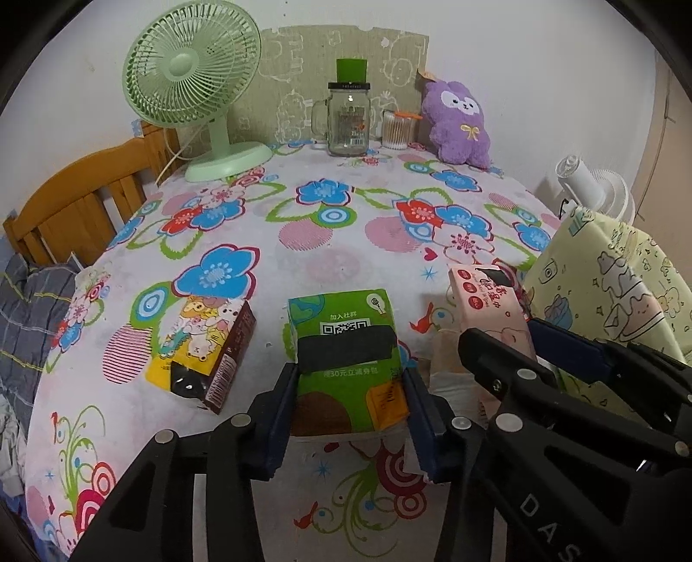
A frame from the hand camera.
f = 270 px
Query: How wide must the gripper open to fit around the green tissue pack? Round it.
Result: 4 cm.
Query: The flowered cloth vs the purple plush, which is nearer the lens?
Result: The flowered cloth.
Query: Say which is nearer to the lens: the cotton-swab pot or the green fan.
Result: The green fan.
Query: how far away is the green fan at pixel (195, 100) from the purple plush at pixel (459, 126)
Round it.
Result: 45 cm.
